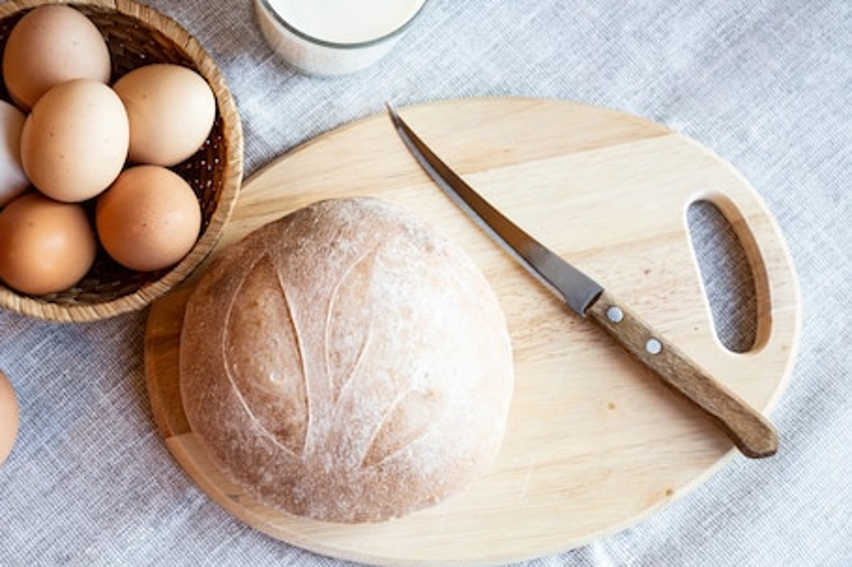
How far would I have to move to get from the kitchen knife at (602, 307) to pixel (66, 339) in a straight line?
A) 7.9 cm
B) 14.2 cm
C) 4.4 cm
D) 25.4 cm
D)
How far is it from pixel (543, 317) over to the round loaf of bread at (345, 363)?
A) 12.2 cm
B) 24.7 cm
C) 49.8 cm
D) 6.1 cm
A)
If I'm looking through this camera, how far away is the round loaf of bread?
A) 149.0 cm
B) 68.0 cm
B)
So how far is pixel (470, 397) from pixel (469, 463)?
A) 3.1 cm
B) 1.1 cm
C) 1.9 cm
D) 0.7 cm
A)
